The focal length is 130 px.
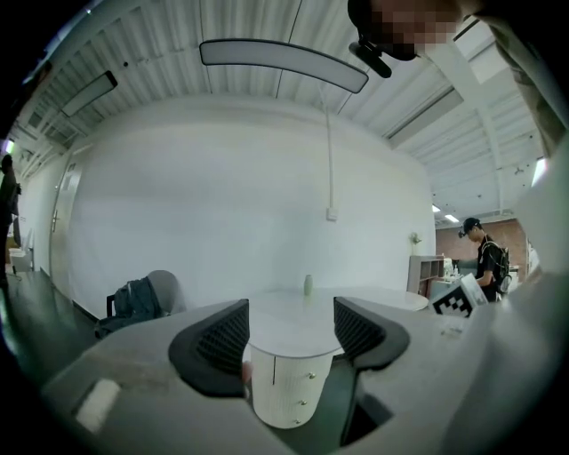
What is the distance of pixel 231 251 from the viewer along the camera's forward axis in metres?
0.86

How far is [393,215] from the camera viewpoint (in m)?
1.24

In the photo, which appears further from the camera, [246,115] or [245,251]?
[246,115]

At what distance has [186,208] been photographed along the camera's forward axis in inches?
32.10

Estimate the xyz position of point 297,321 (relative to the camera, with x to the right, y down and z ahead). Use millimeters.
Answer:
(36, 373, 486)

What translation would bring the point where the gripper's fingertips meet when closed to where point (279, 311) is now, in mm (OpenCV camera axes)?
(-50, 322, 452)

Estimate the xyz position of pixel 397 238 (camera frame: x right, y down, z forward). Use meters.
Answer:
(1.194, 0.092, 1.228)

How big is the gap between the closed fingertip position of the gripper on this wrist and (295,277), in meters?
0.88

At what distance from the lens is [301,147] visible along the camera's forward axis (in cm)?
106.6

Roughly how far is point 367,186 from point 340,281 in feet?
3.12

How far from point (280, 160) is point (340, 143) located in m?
0.69

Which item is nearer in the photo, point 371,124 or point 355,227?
point 355,227

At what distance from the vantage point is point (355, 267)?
3.484ft

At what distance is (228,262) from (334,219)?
2.795ft

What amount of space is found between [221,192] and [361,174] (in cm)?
127.7

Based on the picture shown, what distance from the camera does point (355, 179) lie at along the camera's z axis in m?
1.16

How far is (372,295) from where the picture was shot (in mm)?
808

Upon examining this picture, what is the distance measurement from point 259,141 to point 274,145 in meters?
0.13

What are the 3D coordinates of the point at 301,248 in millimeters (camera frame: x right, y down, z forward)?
(97, 134, 972)

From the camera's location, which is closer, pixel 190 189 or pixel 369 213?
pixel 190 189

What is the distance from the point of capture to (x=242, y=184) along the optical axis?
3.024 ft

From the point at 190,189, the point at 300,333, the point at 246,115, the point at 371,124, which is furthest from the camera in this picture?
the point at 371,124

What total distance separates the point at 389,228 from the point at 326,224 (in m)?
0.77

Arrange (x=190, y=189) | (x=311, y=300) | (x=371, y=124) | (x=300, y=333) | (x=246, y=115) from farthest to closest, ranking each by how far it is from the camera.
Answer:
(x=371, y=124) → (x=246, y=115) → (x=190, y=189) → (x=311, y=300) → (x=300, y=333)

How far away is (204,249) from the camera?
82.0 centimetres

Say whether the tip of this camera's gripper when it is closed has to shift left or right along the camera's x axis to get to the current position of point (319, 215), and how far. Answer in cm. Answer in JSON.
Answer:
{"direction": "right", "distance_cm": 23.5}

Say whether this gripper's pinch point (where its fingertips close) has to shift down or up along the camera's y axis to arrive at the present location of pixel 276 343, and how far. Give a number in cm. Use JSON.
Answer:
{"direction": "down", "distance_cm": 29.3}
